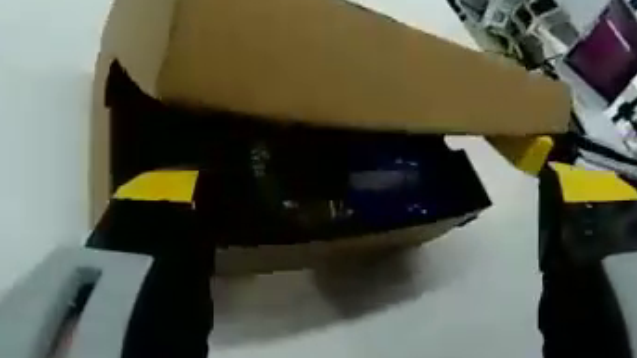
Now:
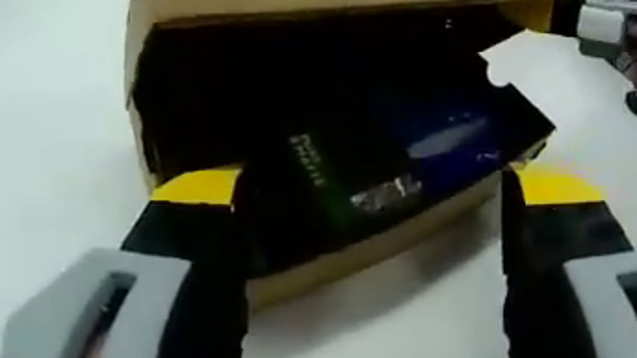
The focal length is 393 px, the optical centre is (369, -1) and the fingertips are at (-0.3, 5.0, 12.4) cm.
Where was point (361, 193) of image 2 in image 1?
[294, 201]
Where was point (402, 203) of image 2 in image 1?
[329, 225]
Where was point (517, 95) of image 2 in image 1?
[465, 162]
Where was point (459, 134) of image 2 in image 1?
[400, 179]
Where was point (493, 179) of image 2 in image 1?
[418, 232]
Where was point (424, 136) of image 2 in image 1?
[368, 169]
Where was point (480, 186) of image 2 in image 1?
[404, 234]
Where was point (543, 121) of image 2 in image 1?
[482, 195]
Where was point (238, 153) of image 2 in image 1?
[197, 146]
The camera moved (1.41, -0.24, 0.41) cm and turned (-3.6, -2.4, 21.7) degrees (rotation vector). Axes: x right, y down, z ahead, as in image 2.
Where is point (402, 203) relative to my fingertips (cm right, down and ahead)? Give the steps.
Same point in image 1: (329, 225)
Lens distortion: too large to triangulate
Depth by eye ≈ 21.8 cm
Right of the camera ≈ 2.0 cm
Down from the camera ≈ 12.5 cm
From the fingertips = (right, down, depth) − fingertips = (2.0, 12.5, 21.8) − (-0.3, 5.0, 12.4) = (2.3, 7.5, 9.4) cm
Would the fingertips close on that exact spot? no
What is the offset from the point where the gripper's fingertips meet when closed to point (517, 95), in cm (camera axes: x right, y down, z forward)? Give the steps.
Same point in image 1: (465, 162)
Lens distortion: too large to triangulate
Depth by eye ≈ 32.0 cm
Right of the camera ≈ 12.9 cm
Down from the camera ≈ 8.4 cm
From the fingertips = (right, down, depth) − fingertips = (12.9, 8.4, 32.0) − (-0.3, 5.0, 12.4) = (13.2, 3.4, 19.6) cm
Would the fingertips close on that exact spot? no
